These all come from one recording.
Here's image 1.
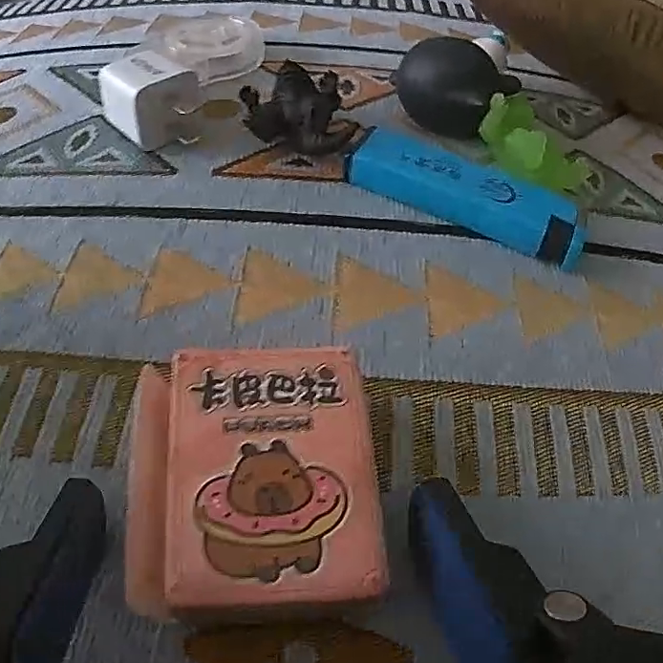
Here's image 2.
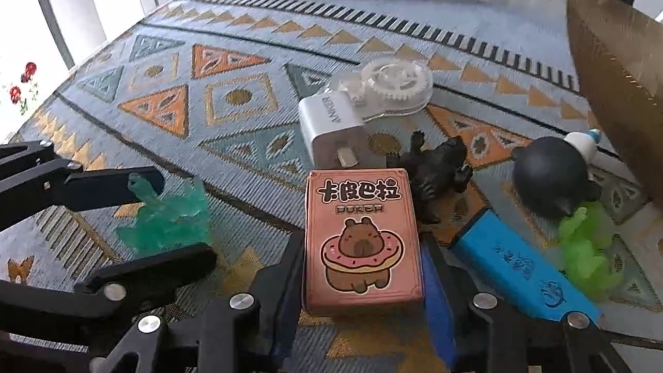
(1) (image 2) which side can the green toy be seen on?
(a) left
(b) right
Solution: a
